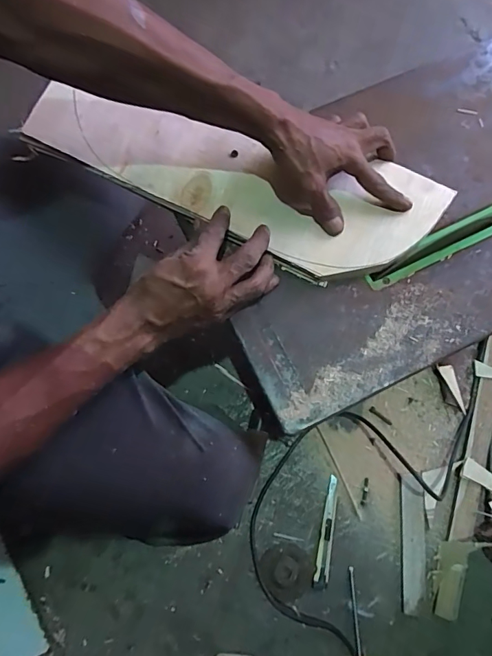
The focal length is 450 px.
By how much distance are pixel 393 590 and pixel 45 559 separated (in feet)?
1.66

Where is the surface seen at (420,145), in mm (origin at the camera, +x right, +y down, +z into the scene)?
(207, -211, 513)

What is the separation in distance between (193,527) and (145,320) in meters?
0.21

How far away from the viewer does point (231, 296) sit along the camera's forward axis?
1.455 feet

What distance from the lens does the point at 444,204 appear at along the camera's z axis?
472 millimetres

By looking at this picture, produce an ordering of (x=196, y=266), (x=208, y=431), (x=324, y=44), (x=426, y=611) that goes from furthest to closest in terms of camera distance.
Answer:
(x=324, y=44) → (x=426, y=611) → (x=208, y=431) → (x=196, y=266)

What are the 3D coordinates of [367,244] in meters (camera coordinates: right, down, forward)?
(0.131, -0.087, 0.467)

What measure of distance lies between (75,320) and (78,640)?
46.4 centimetres

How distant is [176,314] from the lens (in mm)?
435

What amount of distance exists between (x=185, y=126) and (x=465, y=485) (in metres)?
0.61

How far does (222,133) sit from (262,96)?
107 mm

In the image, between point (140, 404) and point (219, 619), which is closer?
point (140, 404)

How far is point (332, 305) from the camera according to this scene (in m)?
0.48

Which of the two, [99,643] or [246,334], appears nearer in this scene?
[246,334]

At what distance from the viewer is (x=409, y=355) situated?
0.45 meters

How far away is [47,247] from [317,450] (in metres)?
0.46

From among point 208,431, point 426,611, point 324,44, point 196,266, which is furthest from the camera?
point 324,44

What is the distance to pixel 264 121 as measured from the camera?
40.9cm

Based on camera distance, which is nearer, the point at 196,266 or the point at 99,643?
the point at 196,266

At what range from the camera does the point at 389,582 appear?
2.013ft

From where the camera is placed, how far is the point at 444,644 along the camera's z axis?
23.07 inches

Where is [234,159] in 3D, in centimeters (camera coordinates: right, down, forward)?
(-0.9, -18.3, 50.5)

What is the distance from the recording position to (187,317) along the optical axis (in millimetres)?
439
